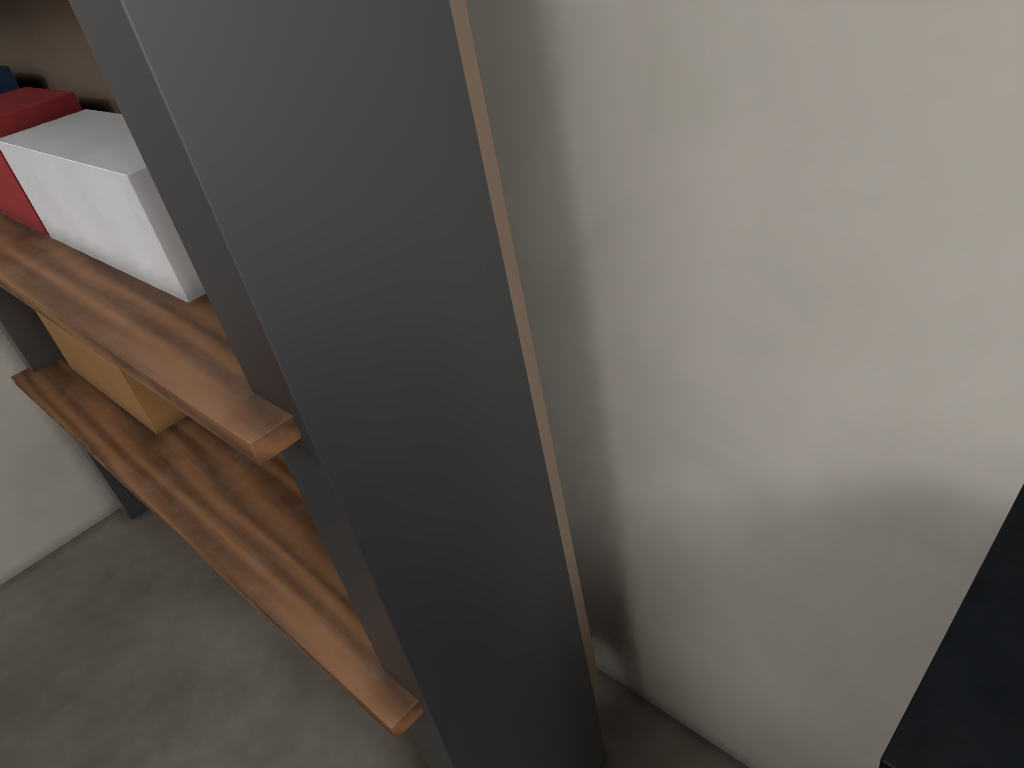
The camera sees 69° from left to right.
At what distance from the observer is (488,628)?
1.066m

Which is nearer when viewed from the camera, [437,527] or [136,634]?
[437,527]

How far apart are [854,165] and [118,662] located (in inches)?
80.21

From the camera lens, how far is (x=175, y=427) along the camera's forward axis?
1.709 meters

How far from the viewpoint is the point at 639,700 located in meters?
1.590

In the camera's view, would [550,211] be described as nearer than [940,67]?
No

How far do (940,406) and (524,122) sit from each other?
577 millimetres

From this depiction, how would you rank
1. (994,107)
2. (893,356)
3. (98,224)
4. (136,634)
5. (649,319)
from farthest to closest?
1. (136,634)
2. (98,224)
3. (649,319)
4. (893,356)
5. (994,107)

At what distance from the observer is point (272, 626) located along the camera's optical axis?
1937 mm

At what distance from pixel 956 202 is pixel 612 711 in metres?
1.271

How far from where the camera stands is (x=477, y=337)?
87.9 centimetres

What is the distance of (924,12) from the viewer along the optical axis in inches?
23.27

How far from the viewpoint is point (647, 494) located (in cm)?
119.0

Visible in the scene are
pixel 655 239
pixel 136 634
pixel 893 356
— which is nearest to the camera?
pixel 893 356

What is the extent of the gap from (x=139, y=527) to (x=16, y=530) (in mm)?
333

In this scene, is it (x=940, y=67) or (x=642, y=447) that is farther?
(x=642, y=447)

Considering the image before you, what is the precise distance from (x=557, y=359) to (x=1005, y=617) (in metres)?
0.698

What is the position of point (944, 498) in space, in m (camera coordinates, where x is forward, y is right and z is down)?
(0.817, 0.471, 0.125)

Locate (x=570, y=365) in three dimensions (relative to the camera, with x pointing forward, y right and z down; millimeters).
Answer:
(1148, 89, -28)

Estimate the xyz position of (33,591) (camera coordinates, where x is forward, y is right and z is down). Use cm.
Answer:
(221.1, -140.9, 61.1)

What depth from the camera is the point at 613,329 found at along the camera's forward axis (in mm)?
1038

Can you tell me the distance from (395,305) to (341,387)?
101mm

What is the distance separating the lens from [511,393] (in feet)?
3.129
